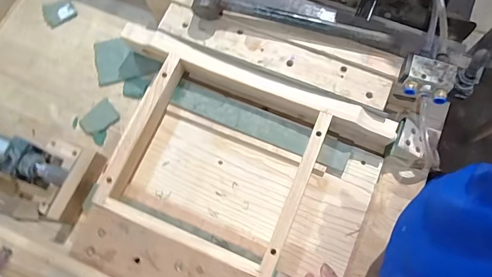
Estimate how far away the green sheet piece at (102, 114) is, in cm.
64.7
